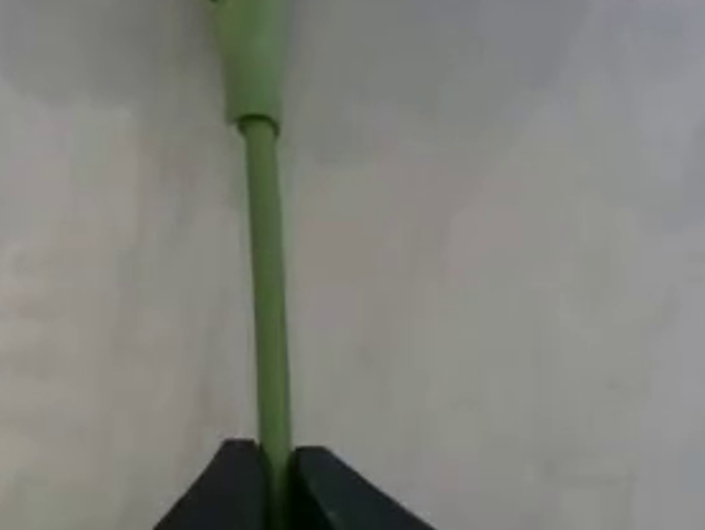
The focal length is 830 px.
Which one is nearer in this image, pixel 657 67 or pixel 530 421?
pixel 530 421

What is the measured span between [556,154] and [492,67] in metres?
0.018

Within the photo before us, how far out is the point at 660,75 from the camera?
14.7cm

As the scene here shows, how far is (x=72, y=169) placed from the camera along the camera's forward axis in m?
0.122

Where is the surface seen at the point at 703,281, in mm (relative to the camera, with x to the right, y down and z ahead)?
(51, 3, 133)

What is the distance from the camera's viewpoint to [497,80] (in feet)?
0.465

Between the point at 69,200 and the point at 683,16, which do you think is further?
the point at 683,16

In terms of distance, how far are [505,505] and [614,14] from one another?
0.085 metres

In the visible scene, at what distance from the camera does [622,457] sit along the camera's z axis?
0.387ft

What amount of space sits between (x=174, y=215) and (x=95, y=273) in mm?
15

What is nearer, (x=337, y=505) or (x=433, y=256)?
(x=337, y=505)

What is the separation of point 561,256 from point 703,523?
1.63 inches

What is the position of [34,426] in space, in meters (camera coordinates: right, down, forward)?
(-0.043, 0.022, 0.104)

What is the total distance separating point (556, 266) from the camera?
0.425 feet

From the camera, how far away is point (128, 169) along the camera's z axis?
0.405ft

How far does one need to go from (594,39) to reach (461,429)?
0.071 meters

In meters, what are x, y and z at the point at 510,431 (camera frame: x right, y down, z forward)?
(0.021, 0.023, 0.117)

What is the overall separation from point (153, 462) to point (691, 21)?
4.49 inches

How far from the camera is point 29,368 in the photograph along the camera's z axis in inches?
4.23

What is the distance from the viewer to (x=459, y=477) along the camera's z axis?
112mm

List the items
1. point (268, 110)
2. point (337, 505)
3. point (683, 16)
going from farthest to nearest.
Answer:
point (683, 16)
point (268, 110)
point (337, 505)

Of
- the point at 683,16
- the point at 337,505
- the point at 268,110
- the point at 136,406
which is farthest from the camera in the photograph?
the point at 683,16

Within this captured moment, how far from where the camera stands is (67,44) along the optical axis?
13.0cm
